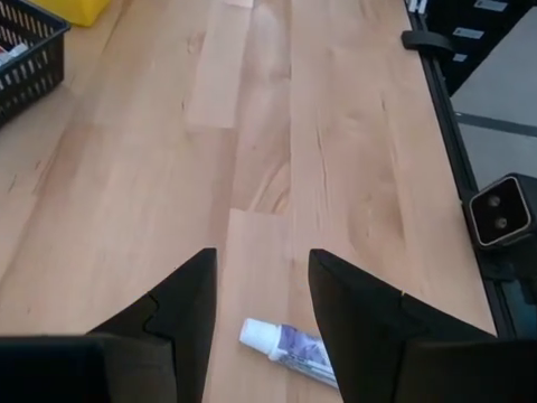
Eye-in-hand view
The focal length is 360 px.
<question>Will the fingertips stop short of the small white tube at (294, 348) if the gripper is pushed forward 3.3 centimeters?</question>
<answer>yes</answer>
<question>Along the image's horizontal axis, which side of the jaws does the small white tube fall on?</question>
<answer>right</answer>
